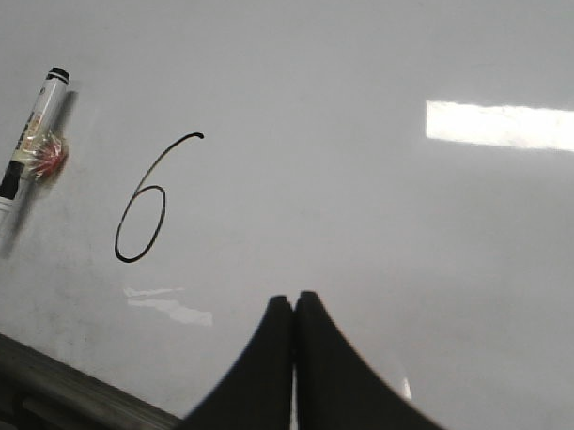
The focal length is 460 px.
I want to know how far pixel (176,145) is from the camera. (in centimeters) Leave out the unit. 33.3
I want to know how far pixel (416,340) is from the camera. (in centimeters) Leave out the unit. 23.2
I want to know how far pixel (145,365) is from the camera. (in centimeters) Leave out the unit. 28.9
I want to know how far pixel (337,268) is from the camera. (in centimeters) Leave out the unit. 25.9
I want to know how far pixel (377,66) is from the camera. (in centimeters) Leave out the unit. 28.7
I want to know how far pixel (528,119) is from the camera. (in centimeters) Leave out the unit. 24.2
